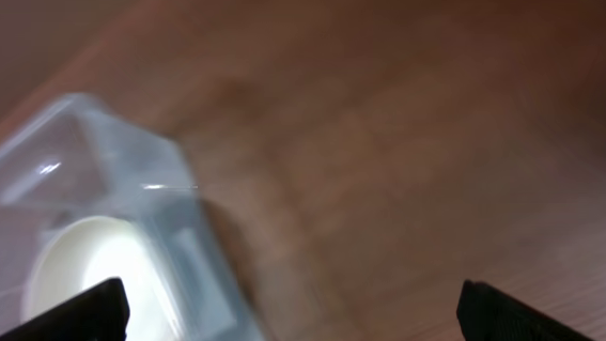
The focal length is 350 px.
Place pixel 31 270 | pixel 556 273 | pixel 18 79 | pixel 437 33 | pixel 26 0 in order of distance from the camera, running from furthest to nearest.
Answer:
pixel 18 79
pixel 31 270
pixel 26 0
pixel 437 33
pixel 556 273

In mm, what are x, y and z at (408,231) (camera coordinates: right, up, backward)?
(105, -60, -344)

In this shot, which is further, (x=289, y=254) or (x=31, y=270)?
(x=31, y=270)

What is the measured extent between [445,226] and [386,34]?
0.673ft

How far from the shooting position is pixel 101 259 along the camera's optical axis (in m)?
0.403

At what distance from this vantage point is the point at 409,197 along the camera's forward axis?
34.6cm

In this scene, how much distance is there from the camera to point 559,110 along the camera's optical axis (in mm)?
316

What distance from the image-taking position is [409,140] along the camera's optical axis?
350mm

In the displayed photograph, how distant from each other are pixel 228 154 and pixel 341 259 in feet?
0.572

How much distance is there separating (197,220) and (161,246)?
12.8 centimetres

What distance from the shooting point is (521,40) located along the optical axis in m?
0.329

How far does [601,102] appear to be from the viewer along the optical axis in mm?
308

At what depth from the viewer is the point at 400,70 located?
0.358 metres

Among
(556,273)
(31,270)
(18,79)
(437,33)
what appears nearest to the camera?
(556,273)

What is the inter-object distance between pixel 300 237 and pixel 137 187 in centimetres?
17.0

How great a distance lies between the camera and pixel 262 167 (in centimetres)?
39.2

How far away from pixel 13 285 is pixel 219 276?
247 millimetres

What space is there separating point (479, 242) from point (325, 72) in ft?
0.759

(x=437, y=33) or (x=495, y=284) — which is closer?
(x=495, y=284)

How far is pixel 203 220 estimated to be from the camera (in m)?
0.406

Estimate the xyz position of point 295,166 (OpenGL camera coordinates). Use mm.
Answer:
(-8, 5, -381)

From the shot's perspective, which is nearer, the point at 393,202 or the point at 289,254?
the point at 393,202

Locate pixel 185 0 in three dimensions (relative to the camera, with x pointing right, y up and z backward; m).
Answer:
(-0.149, 0.216, -0.436)
